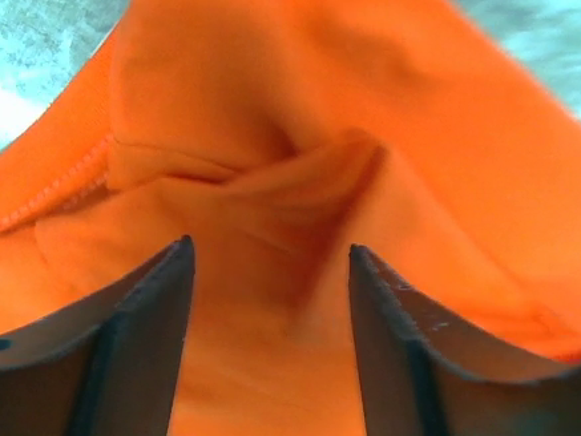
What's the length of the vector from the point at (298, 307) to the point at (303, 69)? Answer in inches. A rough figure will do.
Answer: 3 in.
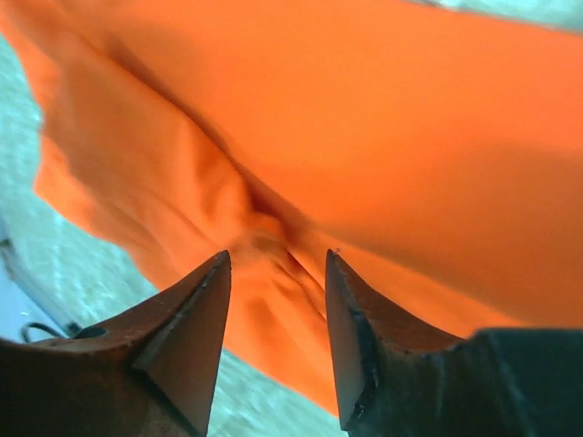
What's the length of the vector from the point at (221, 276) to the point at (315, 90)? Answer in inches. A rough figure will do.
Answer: 3 in.
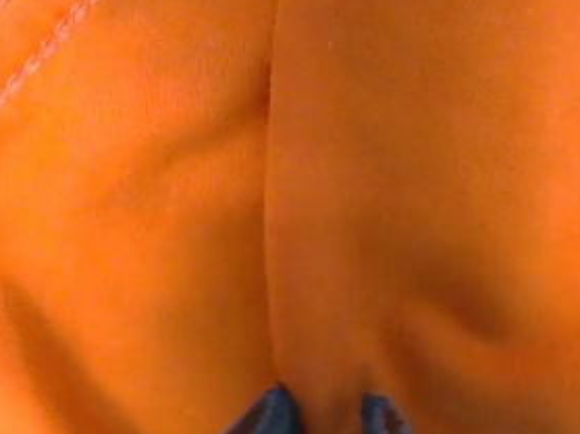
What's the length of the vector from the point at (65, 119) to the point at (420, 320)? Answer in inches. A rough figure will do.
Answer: 3 in.
